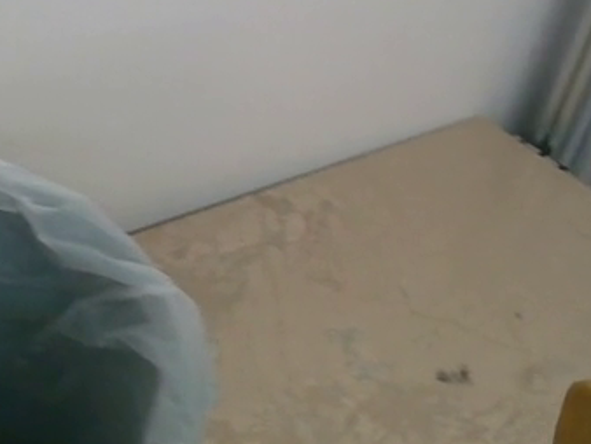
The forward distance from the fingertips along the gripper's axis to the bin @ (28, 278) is 19.1 cm.
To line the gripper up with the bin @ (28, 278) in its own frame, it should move 8.3 cm left and 11.2 cm down.
